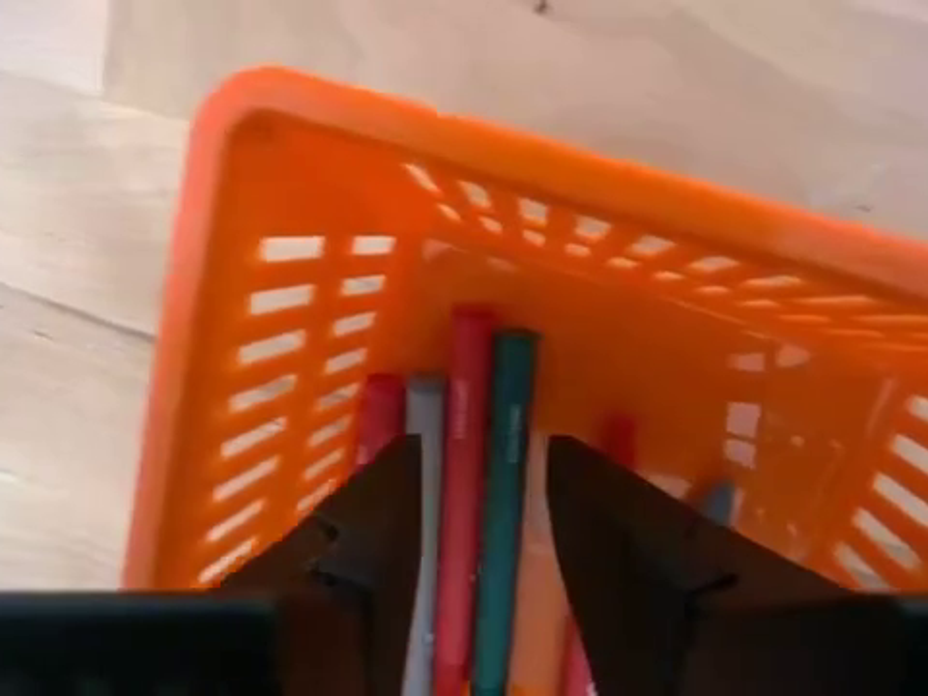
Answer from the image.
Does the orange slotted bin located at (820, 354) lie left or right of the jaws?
Right
